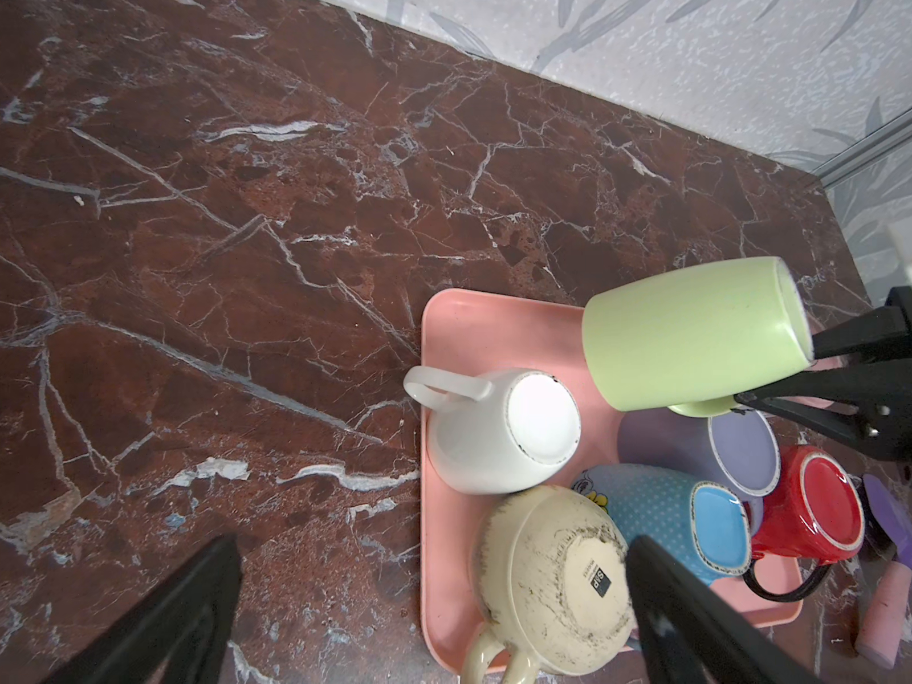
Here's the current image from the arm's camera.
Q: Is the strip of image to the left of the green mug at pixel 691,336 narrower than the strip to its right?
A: no
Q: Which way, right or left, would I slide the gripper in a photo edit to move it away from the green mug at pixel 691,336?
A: left
